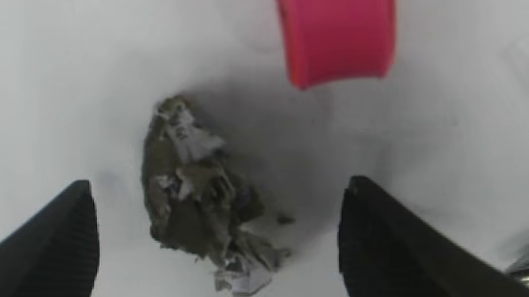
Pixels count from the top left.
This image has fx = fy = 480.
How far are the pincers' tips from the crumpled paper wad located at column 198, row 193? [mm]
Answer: Close to 13 millimetres.
